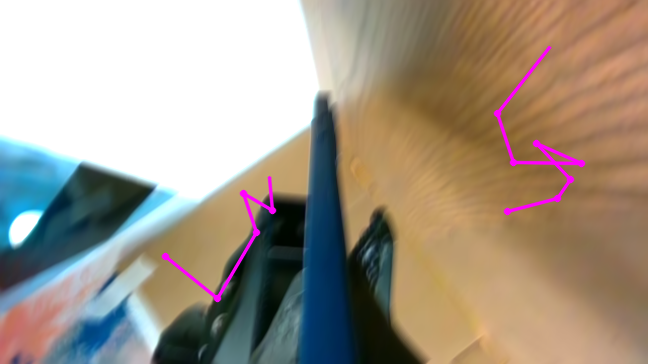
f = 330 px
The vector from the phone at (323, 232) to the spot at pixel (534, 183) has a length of 19 centimetres.
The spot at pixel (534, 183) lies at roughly 22 centimetres from the camera.
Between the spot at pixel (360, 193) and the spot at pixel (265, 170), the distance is 23 centimetres.
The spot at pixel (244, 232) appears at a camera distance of 76 centimetres.
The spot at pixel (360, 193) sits 75 centimetres from the camera.
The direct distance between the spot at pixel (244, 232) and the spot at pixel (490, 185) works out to 59 centimetres.
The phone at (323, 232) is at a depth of 9 centimetres.
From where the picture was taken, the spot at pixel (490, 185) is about 27 centimetres away.
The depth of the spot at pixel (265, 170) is 78 centimetres.
